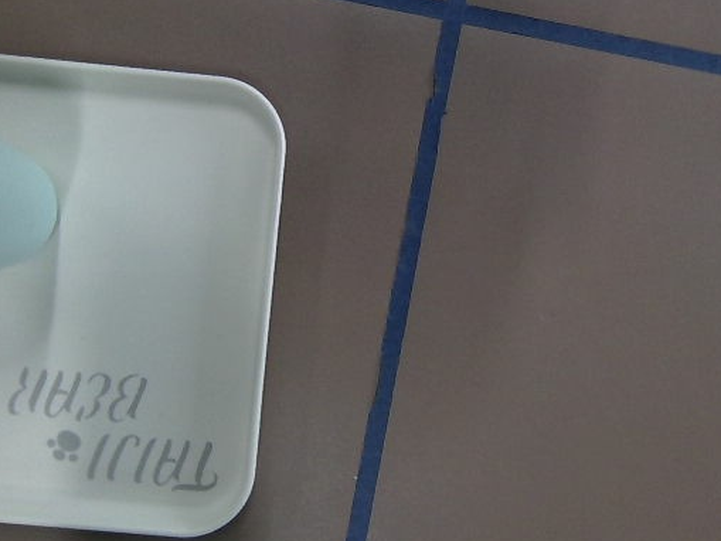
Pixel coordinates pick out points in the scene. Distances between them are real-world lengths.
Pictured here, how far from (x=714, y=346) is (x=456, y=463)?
0.148 meters

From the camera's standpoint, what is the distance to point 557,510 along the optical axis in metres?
0.343

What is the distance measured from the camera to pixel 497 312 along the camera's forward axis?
0.335 meters

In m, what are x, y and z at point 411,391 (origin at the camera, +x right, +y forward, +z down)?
(0.026, 0.336, 0.062)

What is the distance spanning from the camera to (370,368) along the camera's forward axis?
0.335 m

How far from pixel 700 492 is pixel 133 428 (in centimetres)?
29.3

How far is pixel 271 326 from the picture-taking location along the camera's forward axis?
33.2 centimetres

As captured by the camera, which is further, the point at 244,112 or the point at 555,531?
the point at 555,531

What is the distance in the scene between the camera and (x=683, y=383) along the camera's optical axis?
0.340 meters

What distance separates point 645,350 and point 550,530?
0.105m

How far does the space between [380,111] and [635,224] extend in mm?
144

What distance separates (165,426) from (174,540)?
58 mm

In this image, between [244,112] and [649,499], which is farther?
[649,499]

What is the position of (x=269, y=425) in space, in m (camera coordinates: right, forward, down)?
(-0.046, 0.335, 0.078)

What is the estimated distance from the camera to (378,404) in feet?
1.105

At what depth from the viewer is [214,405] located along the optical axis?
0.332m

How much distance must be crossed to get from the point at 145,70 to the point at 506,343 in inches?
8.87

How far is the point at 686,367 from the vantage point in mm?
339

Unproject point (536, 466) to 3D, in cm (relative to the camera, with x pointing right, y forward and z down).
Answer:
(9.1, 34.1, 10.1)

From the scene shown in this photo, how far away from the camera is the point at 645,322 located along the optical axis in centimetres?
33.8
